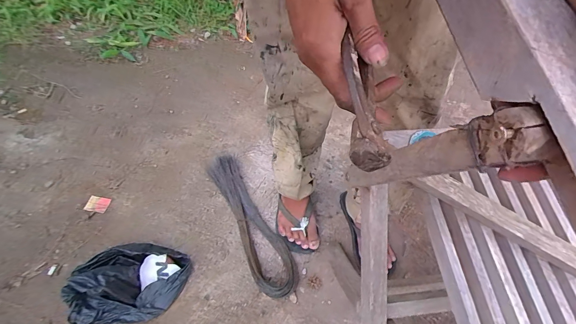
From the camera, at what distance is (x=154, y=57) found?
51.12 inches

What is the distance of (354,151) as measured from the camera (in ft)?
0.683

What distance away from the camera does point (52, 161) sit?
951 mm

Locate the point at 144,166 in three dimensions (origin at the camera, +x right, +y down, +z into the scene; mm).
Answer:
(-438, 13, 972)

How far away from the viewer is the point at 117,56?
1.278 meters

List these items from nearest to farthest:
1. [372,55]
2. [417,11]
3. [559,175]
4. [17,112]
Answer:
[559,175] < [372,55] < [417,11] < [17,112]

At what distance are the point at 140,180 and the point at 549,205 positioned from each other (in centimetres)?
94.7

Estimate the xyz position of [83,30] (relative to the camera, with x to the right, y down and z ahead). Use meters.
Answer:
(-0.897, -0.575, 1.392)

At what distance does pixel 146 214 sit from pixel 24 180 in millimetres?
379

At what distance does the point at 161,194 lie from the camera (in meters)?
0.921

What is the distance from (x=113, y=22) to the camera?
1402 millimetres

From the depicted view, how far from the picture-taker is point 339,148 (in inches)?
42.22

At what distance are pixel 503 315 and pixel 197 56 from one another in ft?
4.261

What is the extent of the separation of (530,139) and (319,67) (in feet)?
0.492

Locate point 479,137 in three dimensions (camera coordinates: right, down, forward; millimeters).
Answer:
(127, -16, 209)

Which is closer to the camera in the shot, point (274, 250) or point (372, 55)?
point (372, 55)

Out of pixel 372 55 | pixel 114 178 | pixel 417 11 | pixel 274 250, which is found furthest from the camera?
pixel 114 178

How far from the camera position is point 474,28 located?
0.213 m

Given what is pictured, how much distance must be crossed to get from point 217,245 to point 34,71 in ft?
3.368

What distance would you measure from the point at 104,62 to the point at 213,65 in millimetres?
426

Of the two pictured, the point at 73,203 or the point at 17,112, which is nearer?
the point at 73,203

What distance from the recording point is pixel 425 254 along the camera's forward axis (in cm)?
86.2
